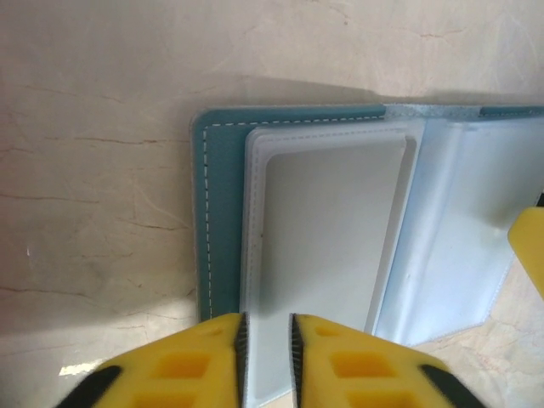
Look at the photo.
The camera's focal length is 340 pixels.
What's the approach distance from the fingertips to the pale translucent plastic sleeve at pixel column 253, row 238? Answer: Around 6 mm forward.
Sideways and up-down adjustment to point the claw at the pale translucent plastic sleeve at pixel column 253, row 238? Answer: The offset is 4 mm to the left and 27 mm up.
